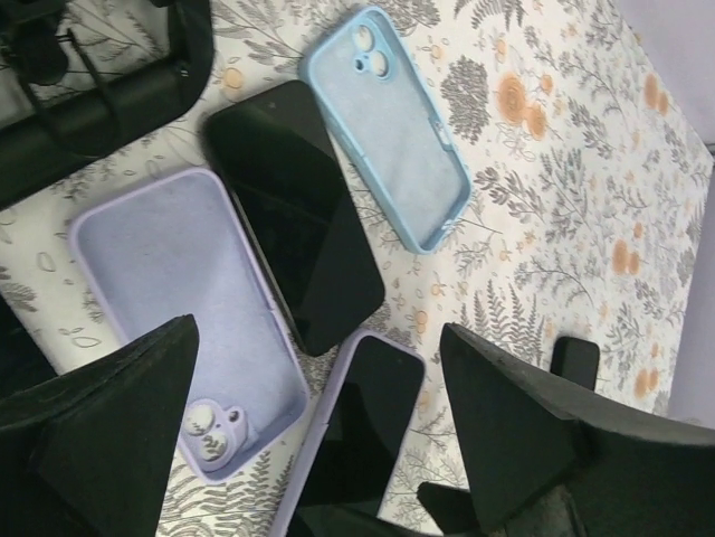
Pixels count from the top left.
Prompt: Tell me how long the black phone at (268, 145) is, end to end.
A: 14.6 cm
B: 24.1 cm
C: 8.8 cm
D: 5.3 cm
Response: A

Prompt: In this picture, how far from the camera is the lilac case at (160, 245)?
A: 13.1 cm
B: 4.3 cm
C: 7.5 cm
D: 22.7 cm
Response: D

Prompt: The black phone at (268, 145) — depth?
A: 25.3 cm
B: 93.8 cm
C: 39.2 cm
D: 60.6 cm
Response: A

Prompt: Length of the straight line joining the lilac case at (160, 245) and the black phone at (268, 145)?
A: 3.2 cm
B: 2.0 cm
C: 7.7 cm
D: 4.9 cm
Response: C

